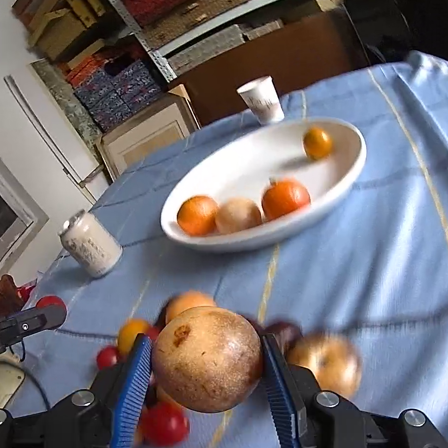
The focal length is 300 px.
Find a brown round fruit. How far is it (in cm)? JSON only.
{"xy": [206, 354], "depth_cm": 10.0}
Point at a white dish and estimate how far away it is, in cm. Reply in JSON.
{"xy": [241, 168], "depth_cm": 42.1}
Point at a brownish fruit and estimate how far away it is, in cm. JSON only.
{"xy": [332, 359], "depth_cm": 14.7}
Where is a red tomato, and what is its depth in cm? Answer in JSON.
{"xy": [165, 423], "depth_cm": 17.0}
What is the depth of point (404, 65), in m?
0.43
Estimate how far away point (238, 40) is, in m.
1.11
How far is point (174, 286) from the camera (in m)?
0.32
